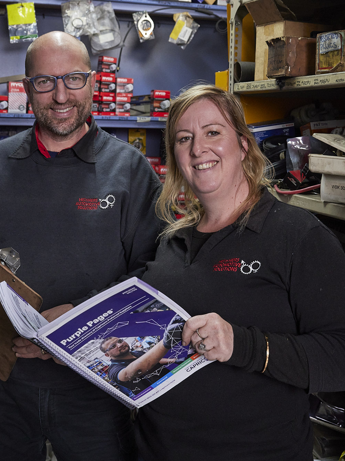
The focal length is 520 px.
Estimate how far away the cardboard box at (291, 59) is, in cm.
197.5
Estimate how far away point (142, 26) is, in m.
3.479
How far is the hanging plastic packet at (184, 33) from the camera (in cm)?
348.4
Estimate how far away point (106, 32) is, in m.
3.402
